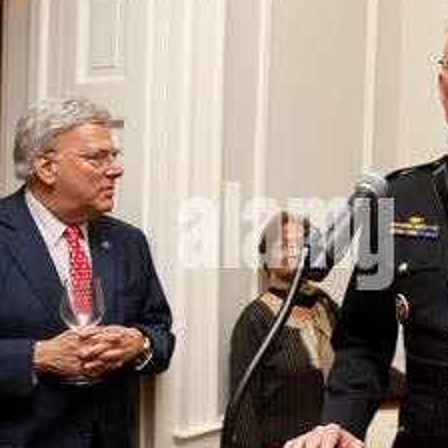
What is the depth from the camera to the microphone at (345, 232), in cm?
138.4
